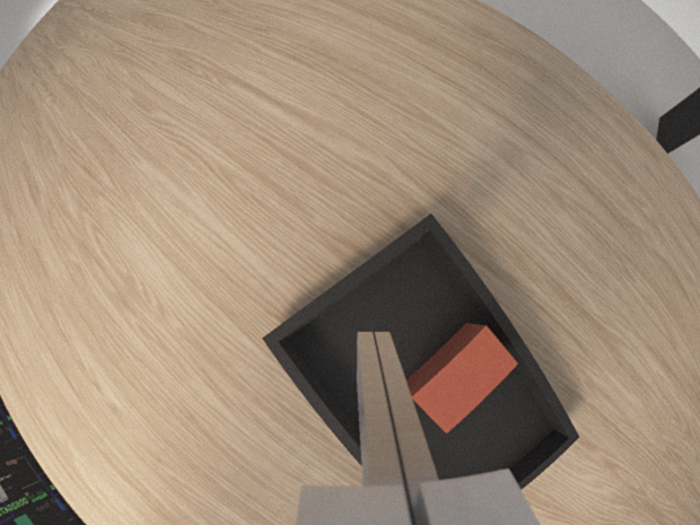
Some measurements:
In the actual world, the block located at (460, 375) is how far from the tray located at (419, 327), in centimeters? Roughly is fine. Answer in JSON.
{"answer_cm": 5}
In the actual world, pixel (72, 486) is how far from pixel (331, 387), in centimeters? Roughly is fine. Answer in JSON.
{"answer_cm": 36}
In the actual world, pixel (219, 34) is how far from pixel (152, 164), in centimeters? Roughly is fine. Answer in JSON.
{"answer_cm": 16}
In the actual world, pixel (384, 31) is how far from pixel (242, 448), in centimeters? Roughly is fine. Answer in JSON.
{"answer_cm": 39}
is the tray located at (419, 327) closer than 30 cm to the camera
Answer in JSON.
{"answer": true}
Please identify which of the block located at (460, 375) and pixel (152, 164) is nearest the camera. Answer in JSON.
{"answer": "block located at (460, 375)"}
